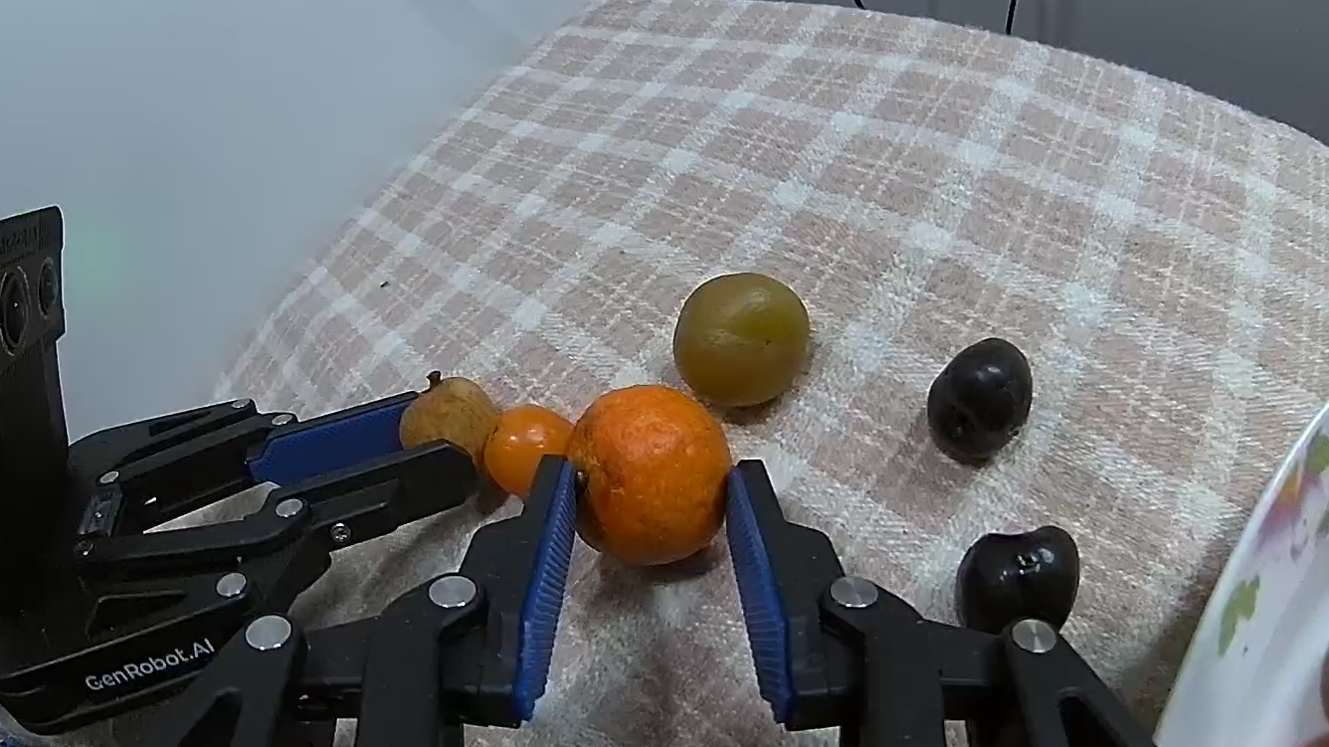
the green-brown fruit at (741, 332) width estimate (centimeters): 3.2
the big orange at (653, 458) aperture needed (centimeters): 3.0
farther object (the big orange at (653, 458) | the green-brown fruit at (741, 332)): green-brown fruit
